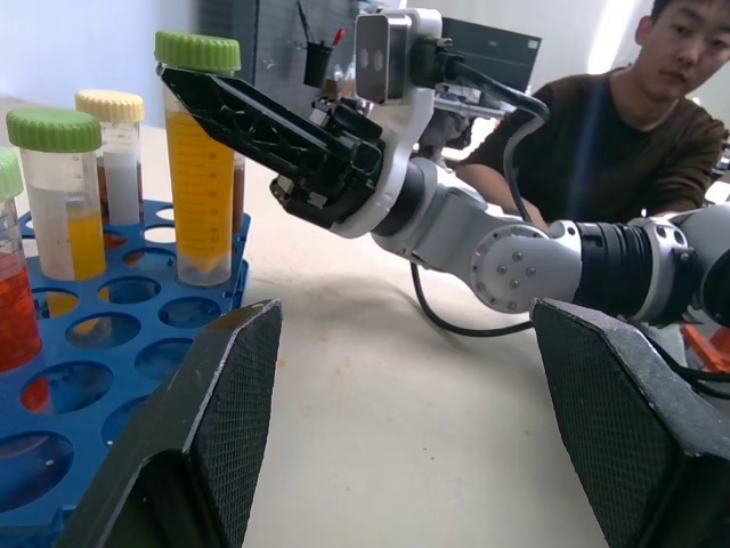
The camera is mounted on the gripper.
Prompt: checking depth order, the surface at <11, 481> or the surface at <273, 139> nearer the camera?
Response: the surface at <11, 481>

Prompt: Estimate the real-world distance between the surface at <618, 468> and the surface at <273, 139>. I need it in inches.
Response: 7.2 inches

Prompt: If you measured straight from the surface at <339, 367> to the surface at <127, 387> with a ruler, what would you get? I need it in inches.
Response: 5.0 inches

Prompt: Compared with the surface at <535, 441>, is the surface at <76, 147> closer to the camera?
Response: yes

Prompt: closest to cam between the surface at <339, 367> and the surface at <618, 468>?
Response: the surface at <618, 468>

